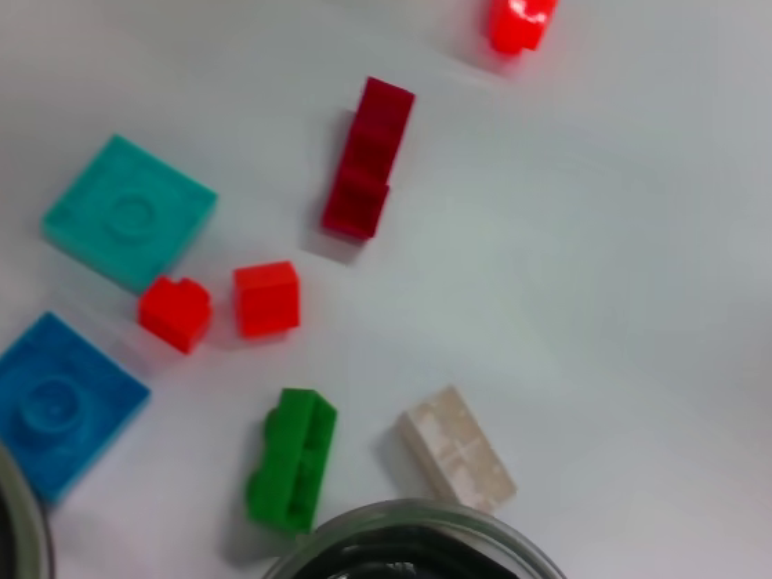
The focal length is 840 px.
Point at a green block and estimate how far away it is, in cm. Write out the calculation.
Location: (292, 458)
Opposite edges: (273, 529), (307, 390)
Apparent size = √((307 - 273)² + (529 - 390)²) = 143 px
Physical size ≈ 3.4 cm
Depth = focal length · physical size / apparent size = 840 · 3.4 / 143 = 20.0 cm
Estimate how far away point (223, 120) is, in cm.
24.9
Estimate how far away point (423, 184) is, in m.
0.257
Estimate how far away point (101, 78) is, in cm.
24.5
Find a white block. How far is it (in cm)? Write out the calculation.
Location: (457, 448)
Opposite edges: (425, 476), (486, 438)
Apparent size = √((486 - 425)² + (476 - 438)²) = 72 px
Physical size ≈ 1.9 cm
Depth = focal length · physical size / apparent size = 840 · 1.9 / 72 = 22.2 cm
